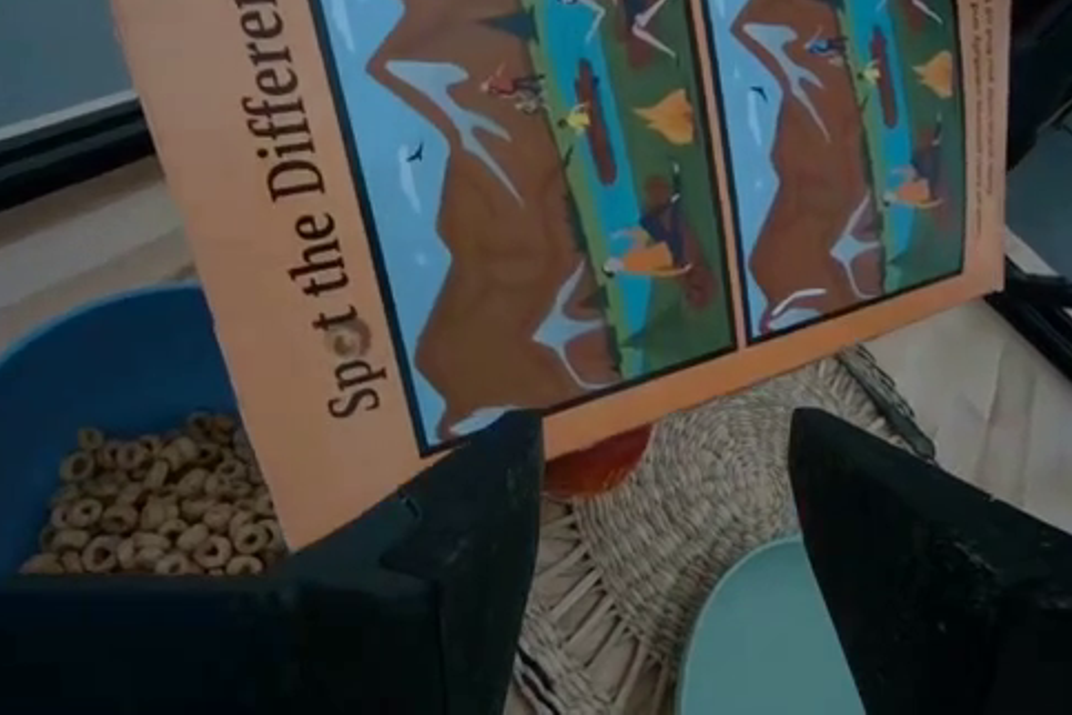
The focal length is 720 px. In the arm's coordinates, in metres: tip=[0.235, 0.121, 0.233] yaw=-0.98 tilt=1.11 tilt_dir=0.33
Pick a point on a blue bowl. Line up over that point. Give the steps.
Blue bowl: at (34, 438)
Where the gripper would land: below the image
Gap right in the image: about -0.133 m
Gap up in the image: about 0.070 m
Image right, in the arm's axes = (cos(yaw), sin(yaw)) = (cos(-0.98), sin(-0.98)) = (0.557, -0.830)
Image up, in the arm's axes = (-sin(yaw), cos(yaw)) = (0.830, 0.557)
Move = gap right * image right + gap up * image up = -0.133 * (0.557, -0.830) + 0.070 * (0.830, 0.557) = (-0.016, 0.149) m
New position = tip + move = (0.235, 0.121) + (-0.016, 0.149) = (0.219, 0.270) m
Distance to move = sqrt((-0.016)^2 + 0.149^2) = 0.150 m
Lined up before the move (within 0.02 m)? 0.150 >= 0.02, so no
